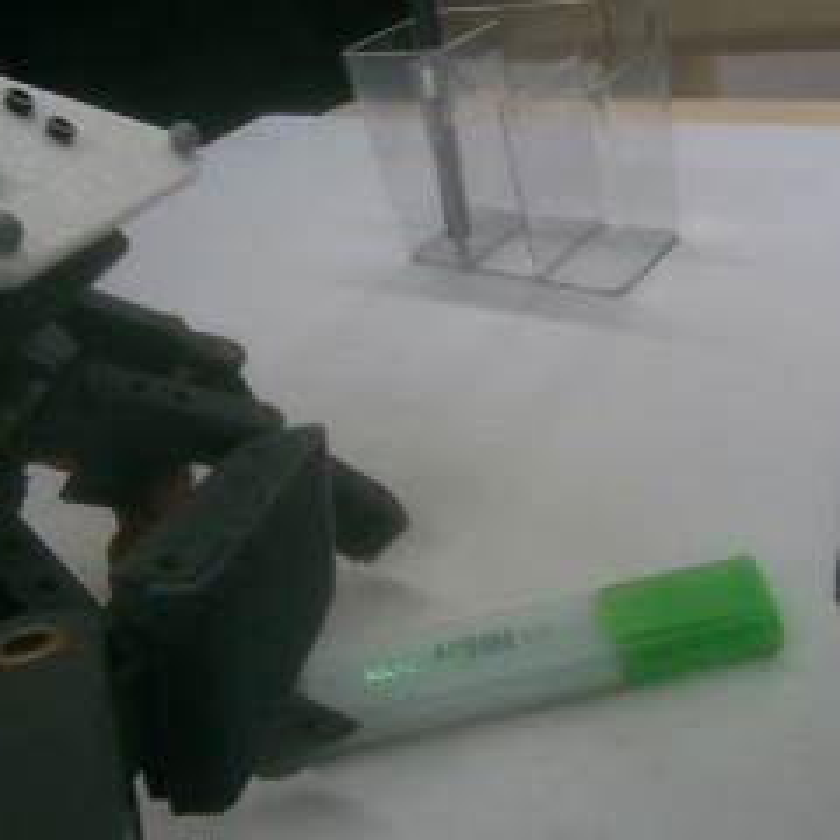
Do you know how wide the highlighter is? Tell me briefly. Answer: 23 mm, roughly.
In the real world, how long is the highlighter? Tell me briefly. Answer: Approximately 108 mm.
